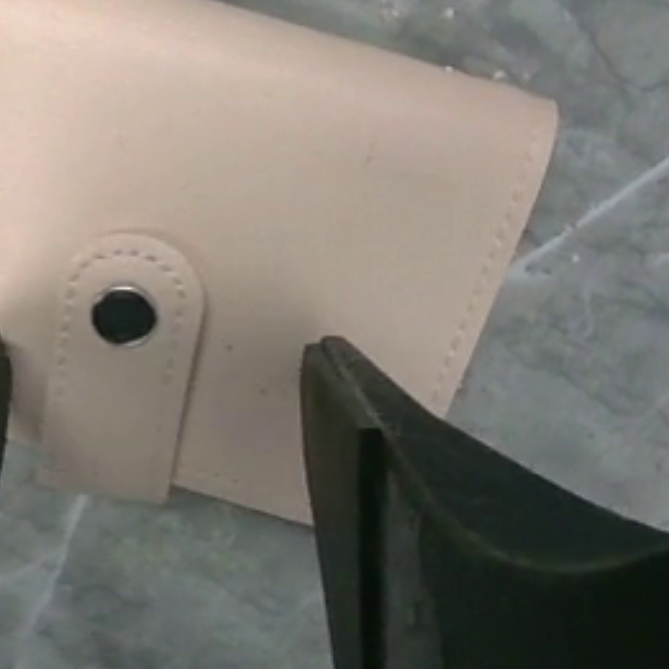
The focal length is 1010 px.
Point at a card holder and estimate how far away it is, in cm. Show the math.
Location: (162, 185)
Opposite edges: (76, 487), (214, 4)
Span in the image = sqrt((214 - 76)^2 + (487 - 4)^2) = 502 px
True span ≈ 7.8 cm
Distance from the camera = focal length * true span / span in the image = 1010 * 7.8 / 502 = 15.7 cm
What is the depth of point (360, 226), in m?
0.145
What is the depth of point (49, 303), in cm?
15.1
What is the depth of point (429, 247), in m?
0.145
